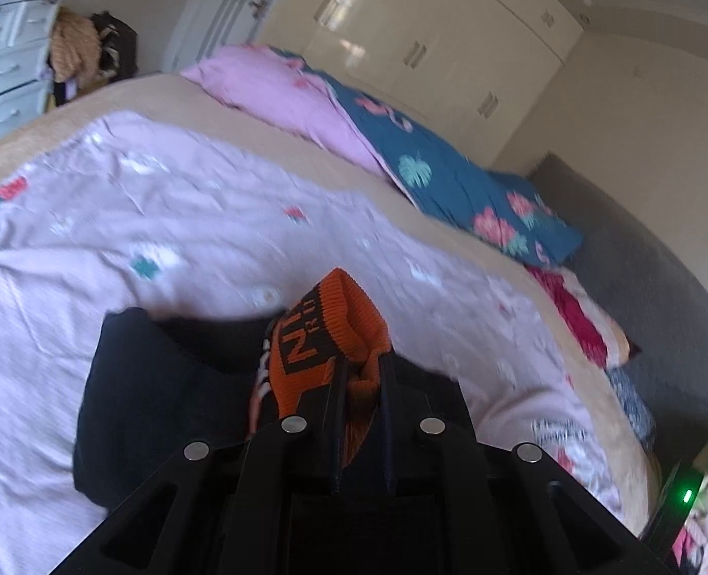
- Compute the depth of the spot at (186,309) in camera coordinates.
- Around 30 centimeters
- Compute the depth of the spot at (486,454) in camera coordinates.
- Around 7 centimeters
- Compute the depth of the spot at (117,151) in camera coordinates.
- Around 40 centimeters
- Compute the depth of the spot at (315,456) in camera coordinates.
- Around 7 centimeters
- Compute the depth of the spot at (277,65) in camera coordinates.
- Around 96 centimeters
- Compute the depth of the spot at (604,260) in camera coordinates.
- Around 125 centimeters
